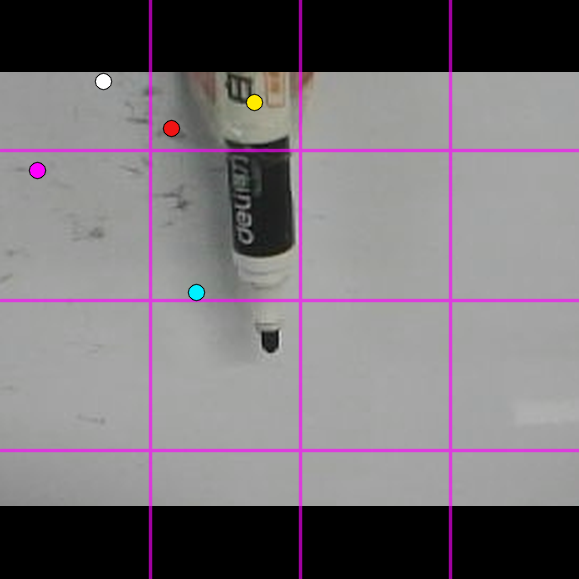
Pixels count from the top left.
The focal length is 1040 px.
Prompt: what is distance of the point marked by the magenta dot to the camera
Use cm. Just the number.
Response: 25.3

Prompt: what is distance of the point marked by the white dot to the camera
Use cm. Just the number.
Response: 24.4

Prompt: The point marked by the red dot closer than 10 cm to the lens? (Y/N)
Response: N

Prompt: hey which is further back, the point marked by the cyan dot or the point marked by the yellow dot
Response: point marked by the cyan dot

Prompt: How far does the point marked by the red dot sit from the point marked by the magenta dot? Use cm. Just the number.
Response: 3.4

